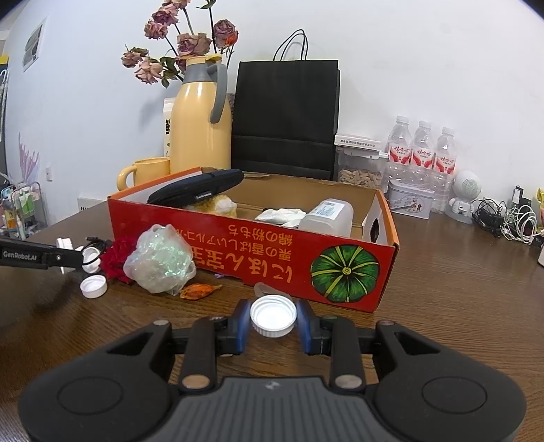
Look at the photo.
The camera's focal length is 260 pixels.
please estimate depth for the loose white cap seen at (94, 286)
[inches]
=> 8.3
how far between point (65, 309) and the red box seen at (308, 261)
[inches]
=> 9.5
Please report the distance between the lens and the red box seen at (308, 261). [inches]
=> 8.6
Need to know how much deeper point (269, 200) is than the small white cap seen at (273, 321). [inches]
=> 13.0
